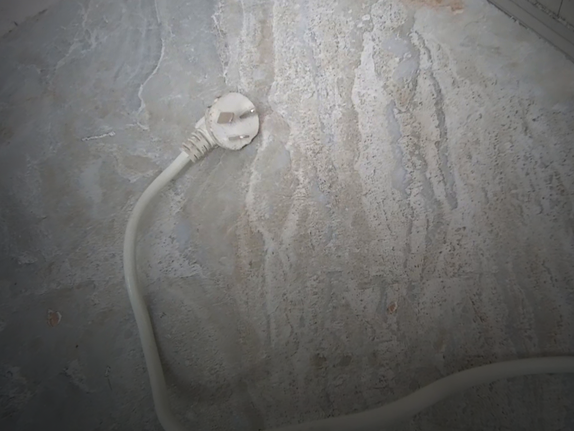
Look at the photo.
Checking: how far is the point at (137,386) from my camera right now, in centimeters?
22.4
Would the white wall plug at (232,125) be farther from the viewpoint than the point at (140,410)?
yes
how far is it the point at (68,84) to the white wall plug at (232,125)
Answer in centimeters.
18.4
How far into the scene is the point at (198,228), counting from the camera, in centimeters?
25.8
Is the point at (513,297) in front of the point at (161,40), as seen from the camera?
yes
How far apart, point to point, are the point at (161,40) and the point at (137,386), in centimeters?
25.6
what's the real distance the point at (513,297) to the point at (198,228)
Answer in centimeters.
18.4
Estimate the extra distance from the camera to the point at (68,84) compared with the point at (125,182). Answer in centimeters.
7.3
